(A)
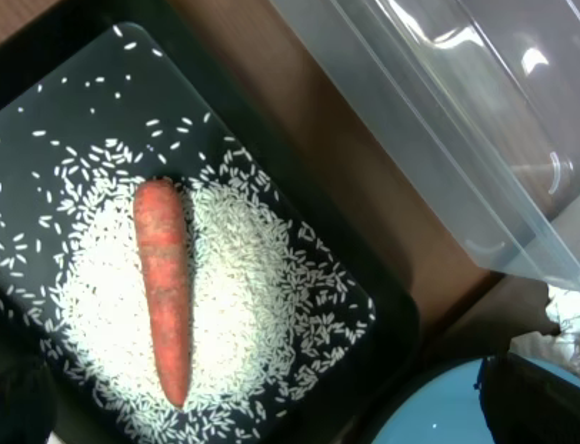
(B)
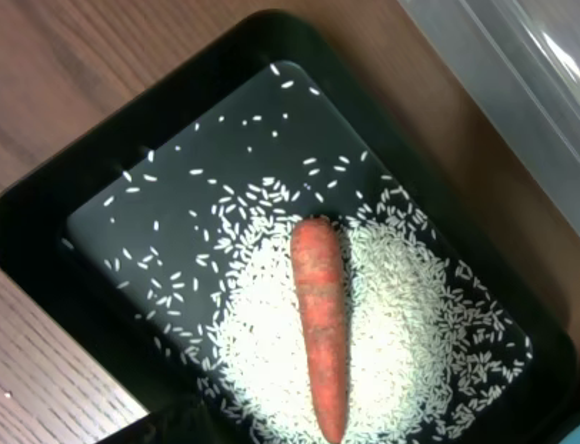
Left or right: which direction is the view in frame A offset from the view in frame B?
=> right
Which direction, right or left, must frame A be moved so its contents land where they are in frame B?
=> right
